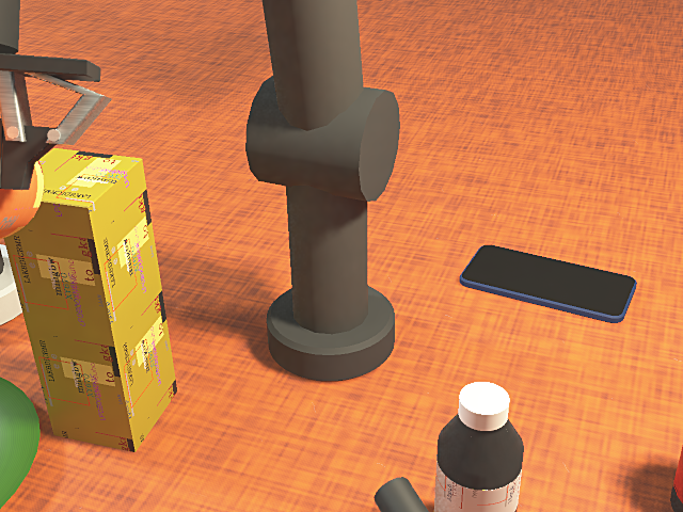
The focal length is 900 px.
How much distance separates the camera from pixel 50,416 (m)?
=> 0.691
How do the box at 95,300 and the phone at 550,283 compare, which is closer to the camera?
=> box
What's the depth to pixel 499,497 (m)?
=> 0.553
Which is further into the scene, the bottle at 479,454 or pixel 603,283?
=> pixel 603,283
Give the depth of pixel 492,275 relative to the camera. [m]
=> 0.869
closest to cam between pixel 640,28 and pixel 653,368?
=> pixel 653,368
